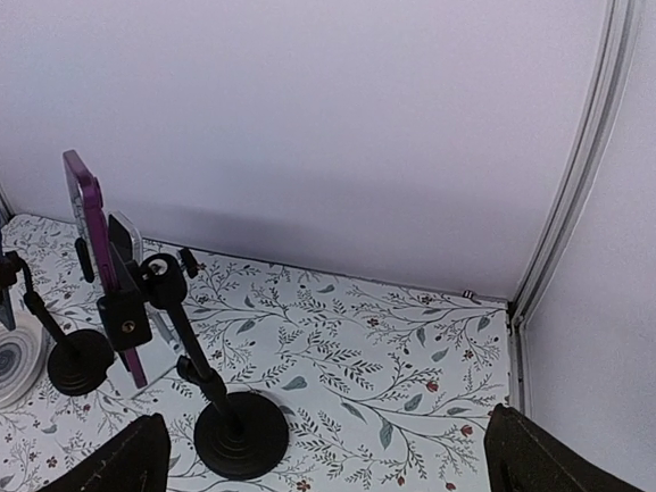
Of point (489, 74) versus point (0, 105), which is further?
point (0, 105)

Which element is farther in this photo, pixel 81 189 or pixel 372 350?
pixel 372 350

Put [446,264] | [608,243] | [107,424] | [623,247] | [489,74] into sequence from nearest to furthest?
[623,247]
[608,243]
[489,74]
[107,424]
[446,264]

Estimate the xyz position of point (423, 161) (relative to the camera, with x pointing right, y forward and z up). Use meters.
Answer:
(0.120, 0.471, 0.106)

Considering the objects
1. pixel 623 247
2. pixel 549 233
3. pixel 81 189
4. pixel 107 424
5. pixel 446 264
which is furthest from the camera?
pixel 446 264

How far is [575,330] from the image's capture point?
0.39m

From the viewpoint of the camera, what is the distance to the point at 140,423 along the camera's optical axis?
85 mm

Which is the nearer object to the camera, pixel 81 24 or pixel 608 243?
pixel 608 243

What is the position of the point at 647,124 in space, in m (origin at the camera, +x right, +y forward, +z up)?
(0.309, 0.273, 0.116)

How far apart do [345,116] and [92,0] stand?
0.41 metres

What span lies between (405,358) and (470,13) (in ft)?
1.40

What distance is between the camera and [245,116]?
0.49 metres

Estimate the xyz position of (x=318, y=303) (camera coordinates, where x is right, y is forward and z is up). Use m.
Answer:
(-0.013, 0.568, -0.085)

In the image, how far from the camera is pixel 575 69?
342mm

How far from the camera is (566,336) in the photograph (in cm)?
41.2

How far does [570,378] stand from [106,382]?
1.950ft

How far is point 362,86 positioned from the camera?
16.81 inches

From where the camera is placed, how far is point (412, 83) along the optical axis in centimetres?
41.0

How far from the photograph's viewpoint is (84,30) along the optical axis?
1.441ft

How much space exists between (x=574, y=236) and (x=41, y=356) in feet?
2.55

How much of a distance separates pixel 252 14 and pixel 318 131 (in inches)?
6.70

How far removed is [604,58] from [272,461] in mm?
575

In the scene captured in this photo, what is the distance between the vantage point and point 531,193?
0.46 metres
